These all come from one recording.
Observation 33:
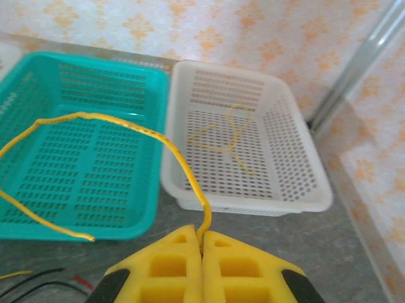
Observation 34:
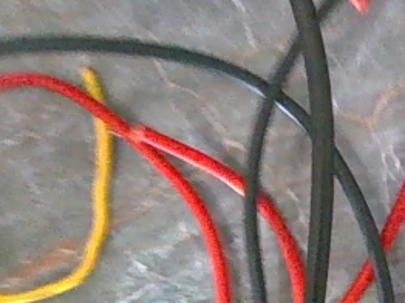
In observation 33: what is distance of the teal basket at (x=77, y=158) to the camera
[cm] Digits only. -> 44.4
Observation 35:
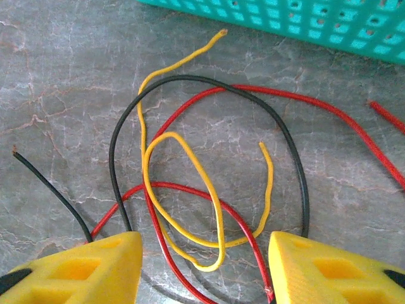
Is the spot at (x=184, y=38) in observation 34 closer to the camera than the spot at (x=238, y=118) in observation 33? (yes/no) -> yes
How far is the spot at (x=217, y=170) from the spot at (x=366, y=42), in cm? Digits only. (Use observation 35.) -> 9.8
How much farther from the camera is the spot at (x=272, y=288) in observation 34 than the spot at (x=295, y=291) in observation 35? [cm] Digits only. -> 6.9
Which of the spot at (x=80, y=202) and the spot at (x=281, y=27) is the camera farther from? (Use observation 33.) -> spot at (x=281, y=27)
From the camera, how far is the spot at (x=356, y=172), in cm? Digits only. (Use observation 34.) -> 12.8
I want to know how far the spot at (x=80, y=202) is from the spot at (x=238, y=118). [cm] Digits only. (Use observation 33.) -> 38.8
